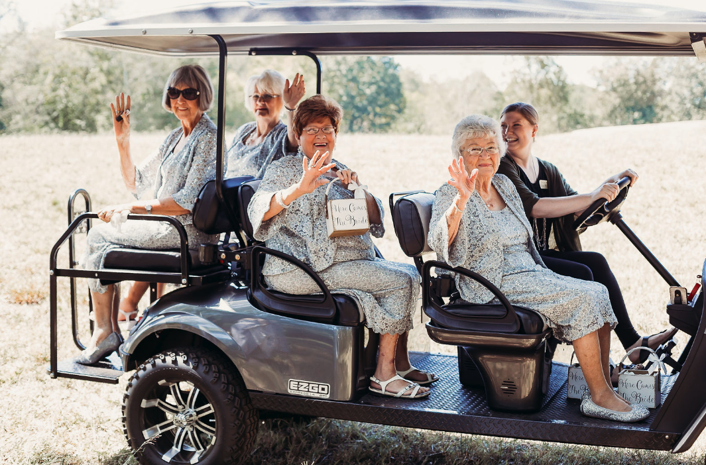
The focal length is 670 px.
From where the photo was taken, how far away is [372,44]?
3.39 m

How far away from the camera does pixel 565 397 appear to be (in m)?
2.87

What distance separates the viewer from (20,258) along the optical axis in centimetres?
858

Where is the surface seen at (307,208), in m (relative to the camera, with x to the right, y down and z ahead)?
(-0.21, -0.11, 3.01)

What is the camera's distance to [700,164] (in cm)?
1080

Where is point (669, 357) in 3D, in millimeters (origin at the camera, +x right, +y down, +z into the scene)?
(1433, 566, 3037)

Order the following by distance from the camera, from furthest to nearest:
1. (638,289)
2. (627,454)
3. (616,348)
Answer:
(638,289) > (616,348) > (627,454)

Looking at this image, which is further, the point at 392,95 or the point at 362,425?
the point at 392,95

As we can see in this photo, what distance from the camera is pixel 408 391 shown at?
113 inches

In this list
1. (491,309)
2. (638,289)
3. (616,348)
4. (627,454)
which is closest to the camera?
(491,309)

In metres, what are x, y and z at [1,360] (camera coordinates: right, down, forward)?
(-2.54, 0.92, 4.84)

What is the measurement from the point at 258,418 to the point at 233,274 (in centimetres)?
70

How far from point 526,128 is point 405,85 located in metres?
30.5

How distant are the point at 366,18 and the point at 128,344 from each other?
1.81 metres

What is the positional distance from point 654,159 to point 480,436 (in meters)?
9.22

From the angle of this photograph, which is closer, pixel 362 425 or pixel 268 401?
pixel 268 401

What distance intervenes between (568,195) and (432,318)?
135cm

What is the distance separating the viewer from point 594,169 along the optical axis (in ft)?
37.7

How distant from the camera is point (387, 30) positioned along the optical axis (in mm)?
2379

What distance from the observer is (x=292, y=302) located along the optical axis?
112 inches

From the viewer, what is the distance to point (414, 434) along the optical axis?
3.64 meters

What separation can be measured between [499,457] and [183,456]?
1525 millimetres

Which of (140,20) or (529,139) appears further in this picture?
(529,139)
